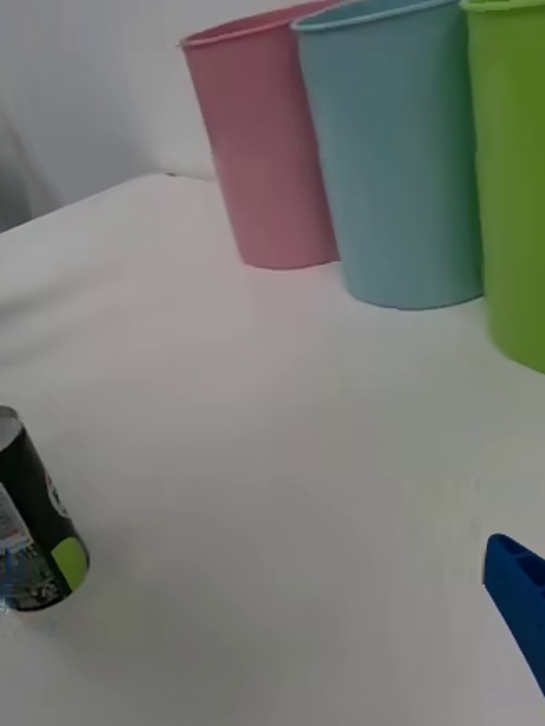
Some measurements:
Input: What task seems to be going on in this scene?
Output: Sorting items into bins
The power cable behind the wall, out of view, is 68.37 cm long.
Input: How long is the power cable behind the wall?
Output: The power cable behind the wall is 68.37 cm long.
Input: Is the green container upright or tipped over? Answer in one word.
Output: Upright
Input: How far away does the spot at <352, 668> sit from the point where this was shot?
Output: ~285 mm.
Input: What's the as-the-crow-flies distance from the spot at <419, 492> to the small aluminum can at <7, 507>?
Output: ~219 mm.
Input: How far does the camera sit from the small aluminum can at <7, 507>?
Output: ~311 mm.
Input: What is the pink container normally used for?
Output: It is normally used for holding trash or other discarded items.
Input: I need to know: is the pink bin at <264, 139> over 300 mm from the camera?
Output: Yes.
